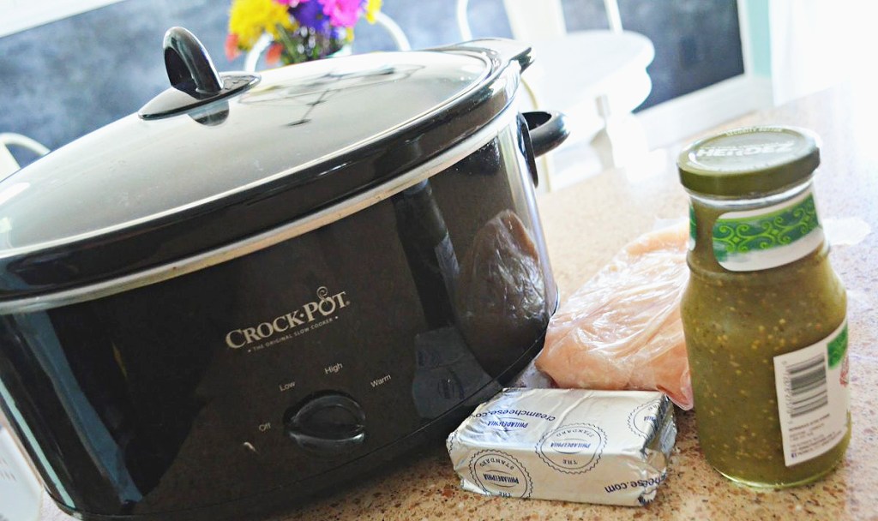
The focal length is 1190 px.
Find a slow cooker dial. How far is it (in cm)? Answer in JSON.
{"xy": [327, 423], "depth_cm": 63.2}
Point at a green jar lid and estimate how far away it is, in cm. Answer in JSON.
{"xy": [748, 161], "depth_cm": 53.0}
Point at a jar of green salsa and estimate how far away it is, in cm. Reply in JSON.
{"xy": [762, 311], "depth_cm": 54.7}
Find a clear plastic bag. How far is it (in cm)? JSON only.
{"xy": [627, 324], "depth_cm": 68.9}
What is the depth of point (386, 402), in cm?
63.8
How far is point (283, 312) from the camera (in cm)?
60.0
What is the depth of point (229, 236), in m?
0.583
